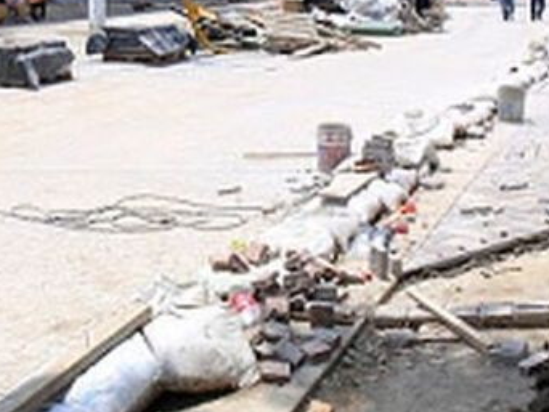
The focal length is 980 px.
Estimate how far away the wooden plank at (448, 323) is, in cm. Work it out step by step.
Endpoints: (407, 287), (490, 352)
Physical size ~ 46.2 cm
Size in pixels = sqrt((490 - 407)**2 + (352 - 287)**2) = 105 px
Depth = focal length * physical size / size in pixels = 980 * 46.2 / 105 = 431.2 cm
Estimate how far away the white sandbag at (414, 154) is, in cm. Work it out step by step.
Endpoints: (395, 152), (438, 152)
Physical size ~ 33.1 cm
Size in pixels = 438 - 395 = 43 px
Depth = focal length * physical size / size in pixels = 980 * 33.1 / 43 = 754.4 cm
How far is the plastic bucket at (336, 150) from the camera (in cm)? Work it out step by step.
Endpoints: (329, 122), (329, 173)
Physical size ~ 40.6 cm
Size in pixels = 173 - 122 = 51 px
Depth = focal length * physical size / size in pixels = 980 * 40.6 / 51 = 780.2 cm
